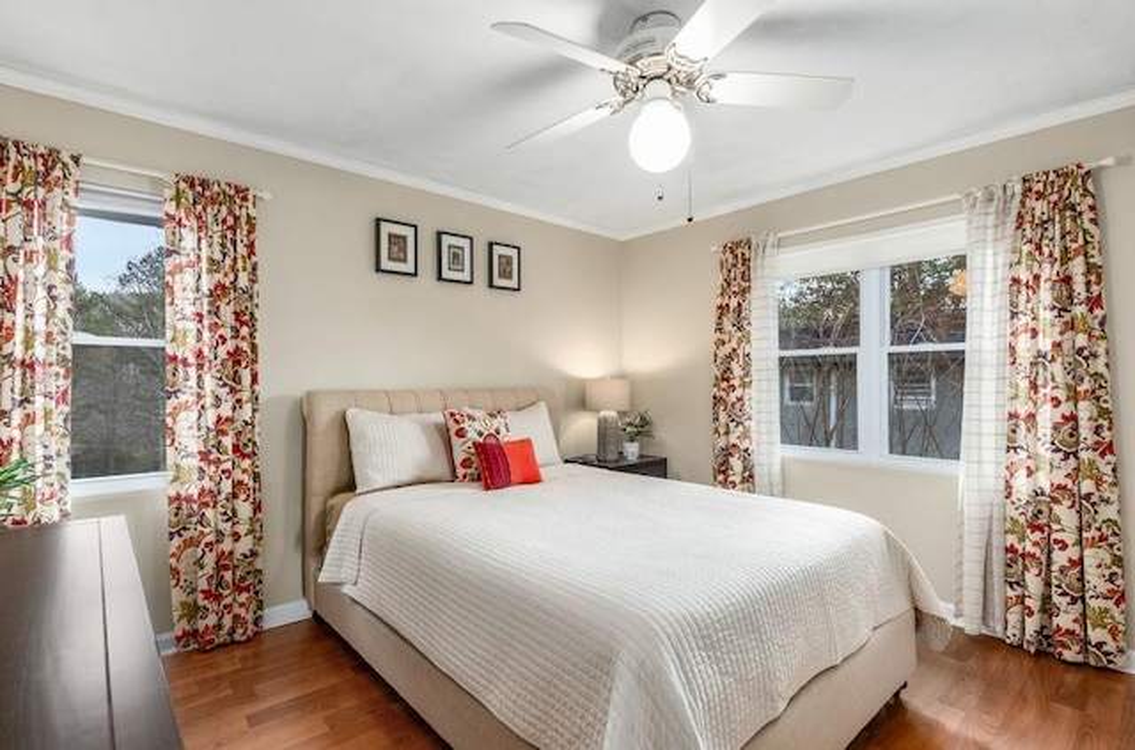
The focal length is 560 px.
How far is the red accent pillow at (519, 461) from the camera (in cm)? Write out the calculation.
Endpoints: (517, 438), (528, 484)
True size ≈ 25.4 cm
Size in pixels = √((528 − 517)² + (484 − 438)²) = 47 px
Depth = focal length × true size / size in pixels = 560 × 25.4 / 47 = 302.6 cm
